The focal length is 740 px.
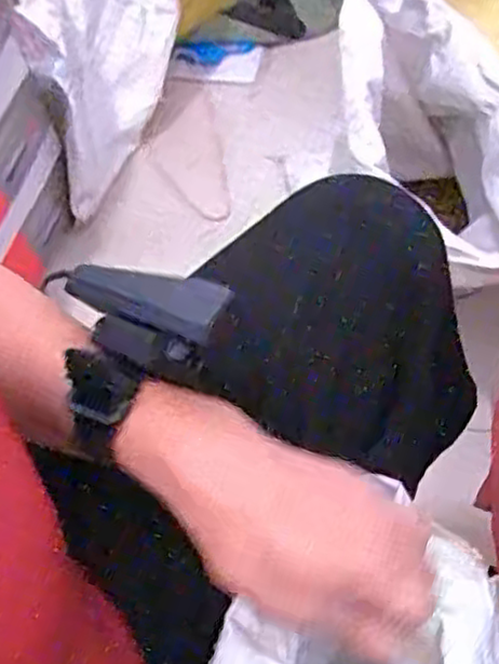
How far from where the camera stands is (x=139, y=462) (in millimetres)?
314

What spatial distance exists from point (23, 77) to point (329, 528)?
0.833m

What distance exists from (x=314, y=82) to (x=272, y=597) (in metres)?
1.059

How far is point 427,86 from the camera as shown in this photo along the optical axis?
0.863 m

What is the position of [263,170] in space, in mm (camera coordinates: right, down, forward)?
(29, -230, 1210)

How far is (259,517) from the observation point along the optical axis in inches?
11.95

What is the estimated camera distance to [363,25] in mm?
772

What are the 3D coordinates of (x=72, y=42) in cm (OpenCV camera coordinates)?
(-21.2, -34.7, 108.9)

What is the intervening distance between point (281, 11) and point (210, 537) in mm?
1174

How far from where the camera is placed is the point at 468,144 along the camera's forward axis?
905 millimetres

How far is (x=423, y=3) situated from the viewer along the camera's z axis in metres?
0.805

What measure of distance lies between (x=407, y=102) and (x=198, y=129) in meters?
0.435

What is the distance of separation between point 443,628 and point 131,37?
3.110 ft

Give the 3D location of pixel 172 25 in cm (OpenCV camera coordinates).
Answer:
(-9.2, -39.2, 113.9)

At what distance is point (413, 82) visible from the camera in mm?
883

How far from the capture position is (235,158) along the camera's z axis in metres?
1.241

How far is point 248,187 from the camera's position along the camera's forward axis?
122.1cm
